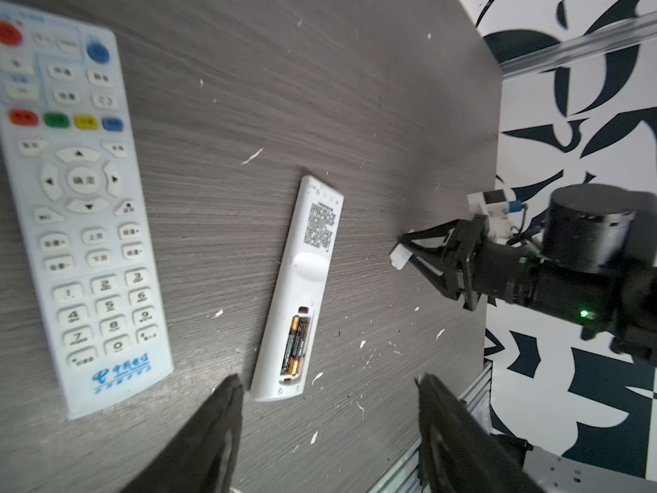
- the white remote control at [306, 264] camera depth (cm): 24.5
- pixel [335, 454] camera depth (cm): 32.5
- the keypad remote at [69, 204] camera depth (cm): 13.2
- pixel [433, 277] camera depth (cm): 36.1
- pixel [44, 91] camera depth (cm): 12.4
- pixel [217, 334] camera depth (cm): 21.4
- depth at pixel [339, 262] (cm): 30.4
